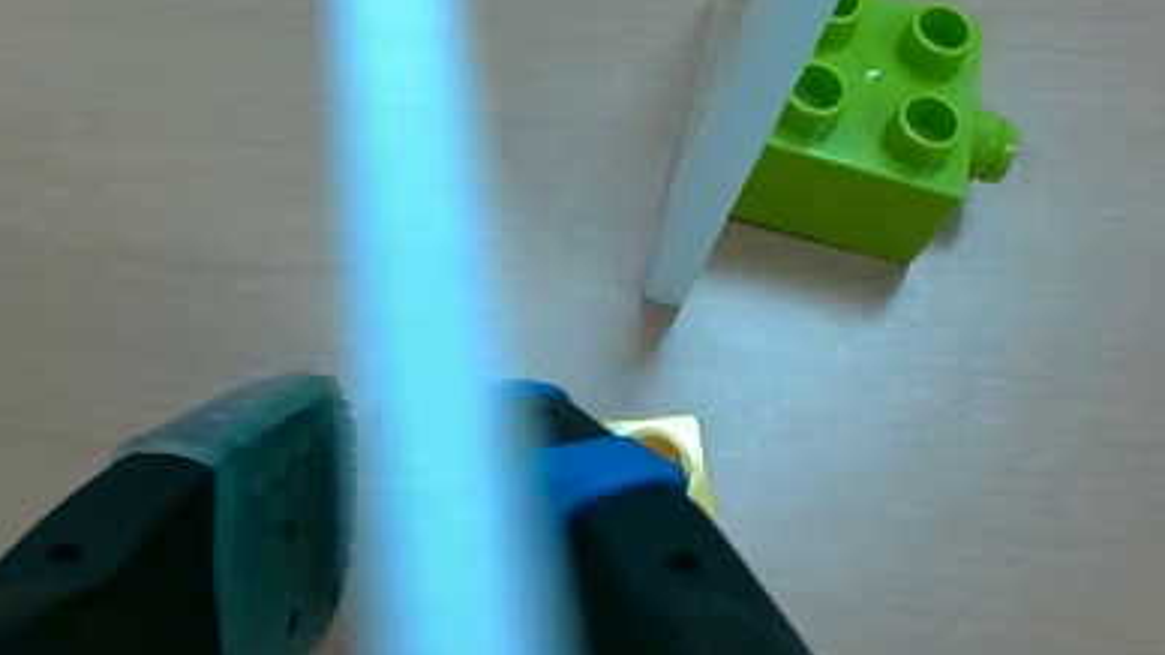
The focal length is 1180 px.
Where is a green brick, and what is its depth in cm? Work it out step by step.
Position in the image: (866, 133)
Edges: (838, 247), (959, 12)
Size in pixels = √((959 − 838)² + (247 − 12)²) = 264 px
True size ≈ 3.8 cm
Distance = focal length × true size ÷ size in pixels = 1180 × 3.8 ÷ 264 = 17.0 cm
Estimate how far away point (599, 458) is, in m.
0.104
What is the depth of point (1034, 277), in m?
0.186
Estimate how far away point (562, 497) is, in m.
0.099
